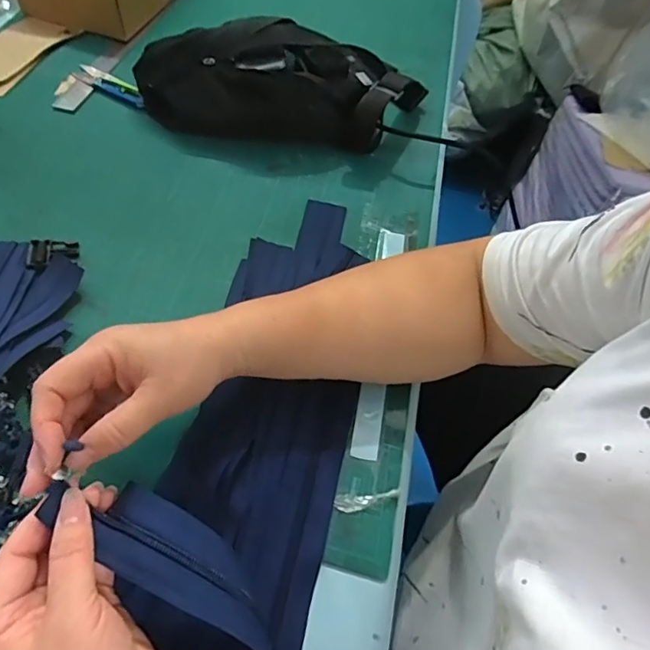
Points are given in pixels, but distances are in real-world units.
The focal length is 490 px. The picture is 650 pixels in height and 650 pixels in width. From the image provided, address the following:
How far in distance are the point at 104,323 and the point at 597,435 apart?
0.35 meters

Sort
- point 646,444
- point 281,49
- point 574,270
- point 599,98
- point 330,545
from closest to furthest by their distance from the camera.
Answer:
point 646,444, point 574,270, point 330,545, point 281,49, point 599,98

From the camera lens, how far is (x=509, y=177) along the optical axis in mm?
1464

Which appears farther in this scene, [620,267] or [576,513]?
[620,267]

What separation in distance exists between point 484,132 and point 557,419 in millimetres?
1320

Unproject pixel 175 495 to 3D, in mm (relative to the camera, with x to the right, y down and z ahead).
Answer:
(-103, 115, 342)

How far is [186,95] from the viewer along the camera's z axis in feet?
1.61

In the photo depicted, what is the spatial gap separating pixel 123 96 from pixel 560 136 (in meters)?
1.01

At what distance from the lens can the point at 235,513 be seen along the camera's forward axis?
0.33m

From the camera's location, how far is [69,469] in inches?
10.69

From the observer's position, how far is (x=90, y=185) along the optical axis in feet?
1.55

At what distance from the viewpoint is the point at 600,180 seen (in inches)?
38.52

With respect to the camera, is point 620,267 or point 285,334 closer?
point 620,267

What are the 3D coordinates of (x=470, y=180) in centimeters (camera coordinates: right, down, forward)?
(44.0, -44.6, 150.7)

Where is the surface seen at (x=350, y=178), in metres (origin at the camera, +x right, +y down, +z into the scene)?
(0.026, -0.155, 0.506)

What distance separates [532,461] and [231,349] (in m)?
0.18

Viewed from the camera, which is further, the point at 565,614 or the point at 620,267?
the point at 620,267

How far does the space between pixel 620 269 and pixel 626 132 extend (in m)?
0.96

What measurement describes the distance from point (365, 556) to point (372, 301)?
0.17 meters

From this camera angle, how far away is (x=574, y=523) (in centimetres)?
25.3

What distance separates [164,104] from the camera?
0.50 m

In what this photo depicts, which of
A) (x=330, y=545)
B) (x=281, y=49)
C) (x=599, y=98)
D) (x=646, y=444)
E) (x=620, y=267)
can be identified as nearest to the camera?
(x=646, y=444)

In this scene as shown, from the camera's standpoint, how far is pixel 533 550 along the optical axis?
271mm
